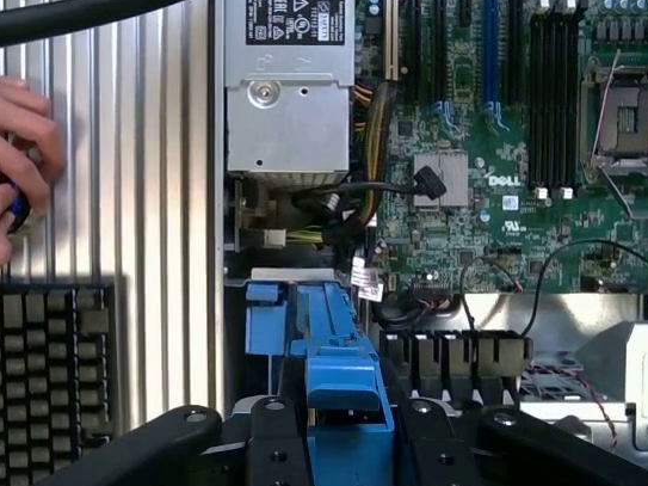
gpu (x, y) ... not in the image
viewer distance to pixel (16, 442) ... 373 mm
depth of pixel (273, 348) ... 255 mm
the blue bay rails near (272, 309) distance from lens ... 254 mm
keyboard position in the image ... (35, 381)
